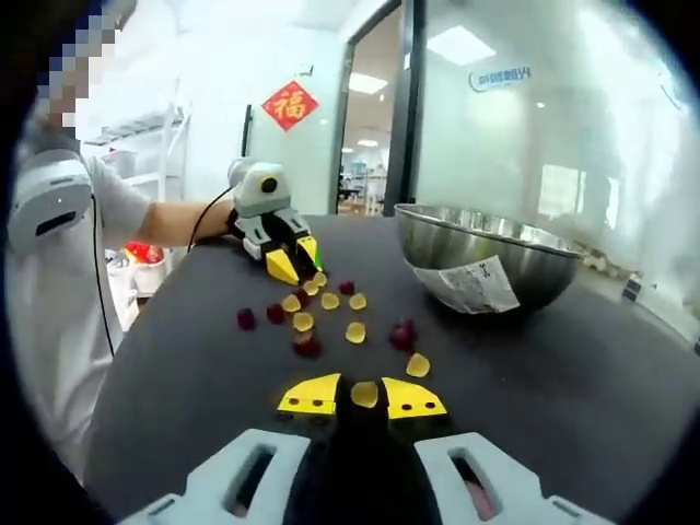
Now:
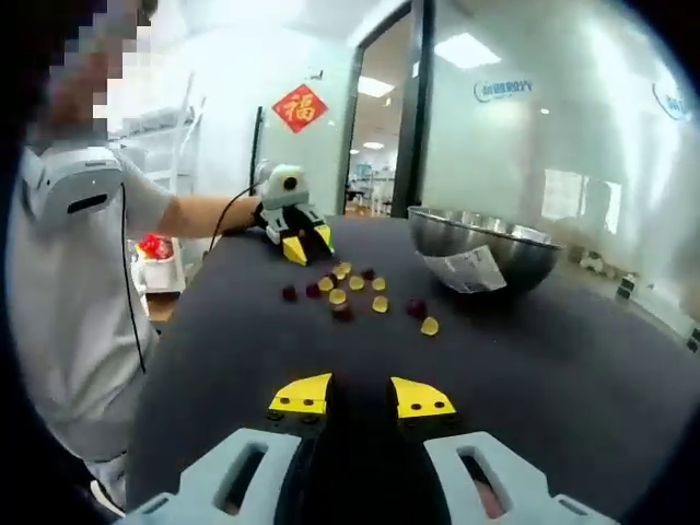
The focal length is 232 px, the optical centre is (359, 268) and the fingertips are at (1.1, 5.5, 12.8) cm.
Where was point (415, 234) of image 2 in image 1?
[402, 238]
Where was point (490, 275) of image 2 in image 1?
[500, 294]
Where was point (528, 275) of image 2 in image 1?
[545, 291]
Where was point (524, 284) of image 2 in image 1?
[538, 302]
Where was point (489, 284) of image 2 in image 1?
[497, 305]
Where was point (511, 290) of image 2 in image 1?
[522, 308]
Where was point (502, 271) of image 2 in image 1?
[514, 289]
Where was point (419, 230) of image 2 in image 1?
[407, 233]
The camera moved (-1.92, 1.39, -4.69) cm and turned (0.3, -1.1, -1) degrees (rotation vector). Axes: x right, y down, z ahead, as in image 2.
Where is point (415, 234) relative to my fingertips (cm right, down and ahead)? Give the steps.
Same point in image 1: (402, 238)
Lens distortion: small
With the camera's turn undone = (402, 238) rotated by (-0.3, 1.1, 1) degrees = (407, 240)
Parallax in x = 407 - 415 = -8 px, too small to triangulate
Depth by eye ~ 25.7 cm
Right of the camera ~ 6.4 cm
Down from the camera ~ -3.9 cm
From the fingertips = (right, down, depth) - fingertips = (6.4, -3.9, 25.7) - (1.1, 5.5, 12.8) = (5.3, -9.4, 12.9) cm
If I closed now, would that point be between the fingertips? no
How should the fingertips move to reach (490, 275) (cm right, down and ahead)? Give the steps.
Same point in image 1: (500, 294)
Lens distortion: too large to triangulate
Depth by eye ~ 18.3 cm
Right of the camera ~ 11.7 cm
Down from the camera ~ 0.6 cm
From the fingertips = (right, down, depth) - fingertips = (11.7, 0.6, 18.3) - (1.1, 5.5, 12.8) = (10.6, -4.9, 5.5) cm
If I closed now, would that point be between the fingertips? no
